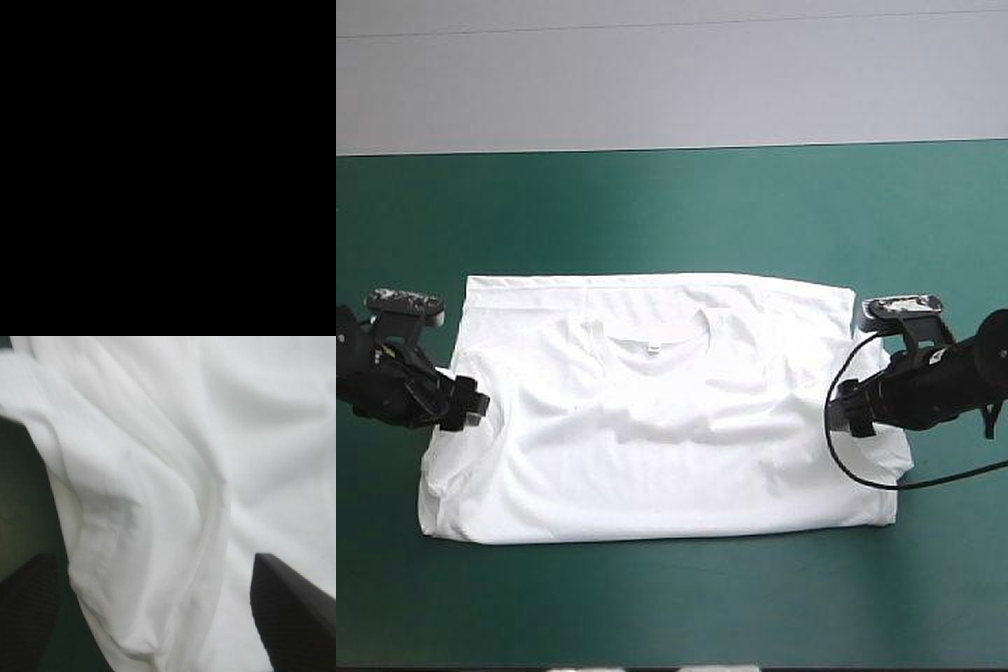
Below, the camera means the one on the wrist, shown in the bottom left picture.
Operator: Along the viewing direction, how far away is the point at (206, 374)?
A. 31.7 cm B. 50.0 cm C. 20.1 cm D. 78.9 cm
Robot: C.
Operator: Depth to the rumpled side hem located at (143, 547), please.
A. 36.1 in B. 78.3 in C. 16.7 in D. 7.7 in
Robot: D.
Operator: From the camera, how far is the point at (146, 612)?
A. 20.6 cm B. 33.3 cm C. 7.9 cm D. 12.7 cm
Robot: A.
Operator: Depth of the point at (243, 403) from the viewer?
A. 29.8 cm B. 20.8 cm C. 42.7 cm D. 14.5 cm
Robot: B.
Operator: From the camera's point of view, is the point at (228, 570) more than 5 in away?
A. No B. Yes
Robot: B.
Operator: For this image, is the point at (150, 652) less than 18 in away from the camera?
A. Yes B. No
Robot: A.
